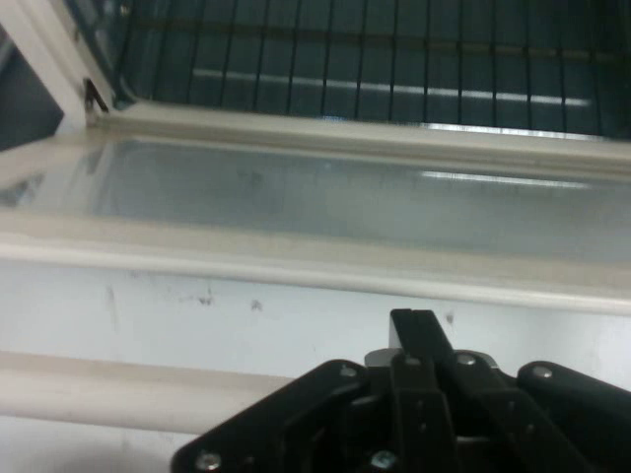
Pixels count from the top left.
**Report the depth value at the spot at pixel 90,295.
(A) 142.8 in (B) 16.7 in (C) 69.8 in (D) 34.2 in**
(B) 16.7 in

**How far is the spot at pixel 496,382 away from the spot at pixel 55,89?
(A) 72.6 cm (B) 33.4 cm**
(B) 33.4 cm

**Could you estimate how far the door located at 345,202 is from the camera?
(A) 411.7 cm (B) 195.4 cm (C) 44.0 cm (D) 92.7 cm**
(C) 44.0 cm

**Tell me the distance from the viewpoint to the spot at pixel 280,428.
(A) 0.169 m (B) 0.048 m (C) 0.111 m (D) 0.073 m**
(C) 0.111 m

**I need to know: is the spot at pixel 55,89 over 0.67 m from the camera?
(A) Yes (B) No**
(B) No

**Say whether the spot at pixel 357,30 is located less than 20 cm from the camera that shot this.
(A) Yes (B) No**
(B) No

